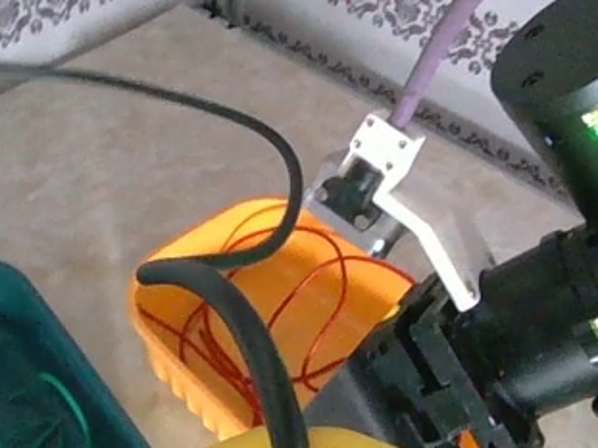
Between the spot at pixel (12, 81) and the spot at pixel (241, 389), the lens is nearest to the spot at pixel (241, 389).
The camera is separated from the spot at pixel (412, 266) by 61 centimeters.
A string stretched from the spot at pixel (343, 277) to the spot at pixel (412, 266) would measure 8 centimeters.
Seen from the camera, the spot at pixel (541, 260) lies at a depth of 26 centimeters.
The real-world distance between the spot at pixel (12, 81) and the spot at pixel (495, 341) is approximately 61 centimeters.
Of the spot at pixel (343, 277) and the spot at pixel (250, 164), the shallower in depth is the spot at pixel (343, 277).
